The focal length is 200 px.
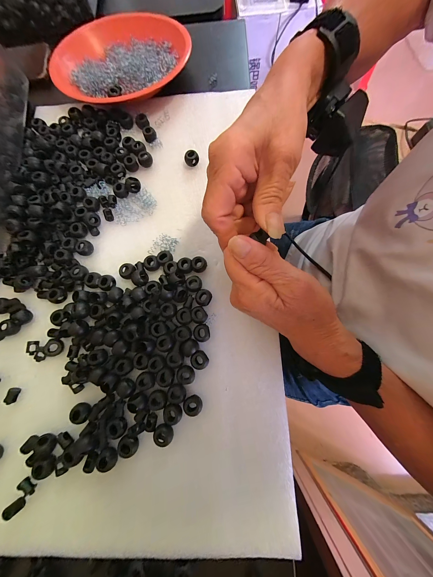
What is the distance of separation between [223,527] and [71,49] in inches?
23.98

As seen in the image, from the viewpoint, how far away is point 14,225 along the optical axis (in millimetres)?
220

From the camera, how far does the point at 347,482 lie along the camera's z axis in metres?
0.66

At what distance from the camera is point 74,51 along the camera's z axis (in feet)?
0.96

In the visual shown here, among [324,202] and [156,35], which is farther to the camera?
[324,202]

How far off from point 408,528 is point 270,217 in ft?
3.23

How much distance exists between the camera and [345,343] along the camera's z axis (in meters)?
0.16

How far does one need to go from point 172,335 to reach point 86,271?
0.12m

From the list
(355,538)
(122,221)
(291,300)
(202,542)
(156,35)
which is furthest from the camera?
(355,538)

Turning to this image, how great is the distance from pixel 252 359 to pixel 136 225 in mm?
203

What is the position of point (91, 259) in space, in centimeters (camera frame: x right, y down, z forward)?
(-14.7, -3.5, 23.5)

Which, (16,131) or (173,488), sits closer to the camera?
(173,488)

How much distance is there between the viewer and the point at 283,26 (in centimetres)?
79.6

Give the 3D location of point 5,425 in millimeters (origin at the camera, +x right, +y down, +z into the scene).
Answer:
(-207, 135, 196)

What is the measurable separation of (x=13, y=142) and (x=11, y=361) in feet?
0.88

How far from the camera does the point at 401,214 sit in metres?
0.19

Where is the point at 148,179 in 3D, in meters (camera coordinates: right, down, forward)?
(-0.085, -0.137, 0.254)

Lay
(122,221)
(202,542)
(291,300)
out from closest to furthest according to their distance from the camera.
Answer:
(291,300) → (202,542) → (122,221)

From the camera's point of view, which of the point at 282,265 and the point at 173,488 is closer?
the point at 282,265

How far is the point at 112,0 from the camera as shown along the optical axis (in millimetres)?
373

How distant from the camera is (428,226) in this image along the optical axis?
168 mm

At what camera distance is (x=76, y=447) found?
180 mm

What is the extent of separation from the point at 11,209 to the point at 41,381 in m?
0.19
